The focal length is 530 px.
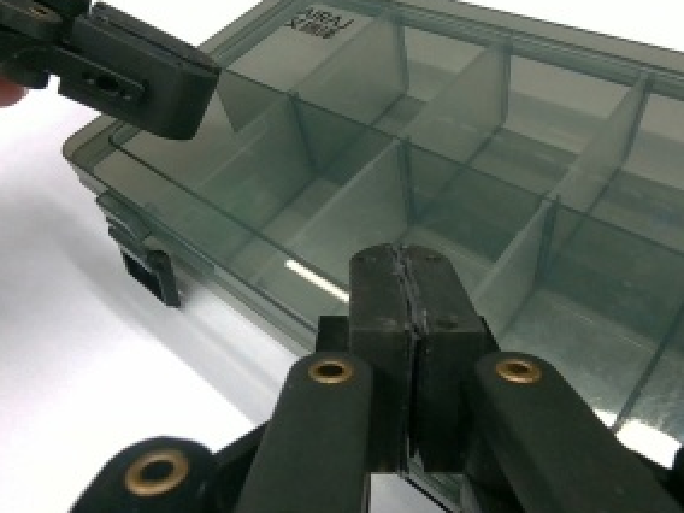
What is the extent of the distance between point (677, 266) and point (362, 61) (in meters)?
0.136

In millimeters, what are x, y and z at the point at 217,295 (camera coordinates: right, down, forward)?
(-43, 13, 185)

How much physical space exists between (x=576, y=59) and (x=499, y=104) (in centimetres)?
3.4

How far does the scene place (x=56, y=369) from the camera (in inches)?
7.11

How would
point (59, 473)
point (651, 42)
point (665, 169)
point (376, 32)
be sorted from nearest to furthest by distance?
point (59, 473) → point (665, 169) → point (376, 32) → point (651, 42)

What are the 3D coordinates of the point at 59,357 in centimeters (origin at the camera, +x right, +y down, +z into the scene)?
(-9.9, 3.5, 18.3)

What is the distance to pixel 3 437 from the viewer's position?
0.168m

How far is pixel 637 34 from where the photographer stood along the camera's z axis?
0.234 meters

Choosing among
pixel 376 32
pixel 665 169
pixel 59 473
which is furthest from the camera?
pixel 376 32

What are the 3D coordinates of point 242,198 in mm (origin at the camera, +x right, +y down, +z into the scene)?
(-35, -21, 187)

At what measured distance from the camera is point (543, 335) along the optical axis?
154mm

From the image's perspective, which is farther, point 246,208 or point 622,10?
point 622,10

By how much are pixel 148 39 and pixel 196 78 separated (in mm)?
18

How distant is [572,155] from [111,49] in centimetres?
16.1

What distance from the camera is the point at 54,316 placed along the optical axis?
0.195 m

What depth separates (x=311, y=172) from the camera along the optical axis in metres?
0.208

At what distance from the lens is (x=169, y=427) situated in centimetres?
16.0

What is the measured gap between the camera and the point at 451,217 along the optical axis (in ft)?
0.560

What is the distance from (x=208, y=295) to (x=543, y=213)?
11.7cm

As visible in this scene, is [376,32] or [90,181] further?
[376,32]

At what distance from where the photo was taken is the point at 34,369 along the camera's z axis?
7.16 inches

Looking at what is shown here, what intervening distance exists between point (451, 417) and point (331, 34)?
0.668 feet
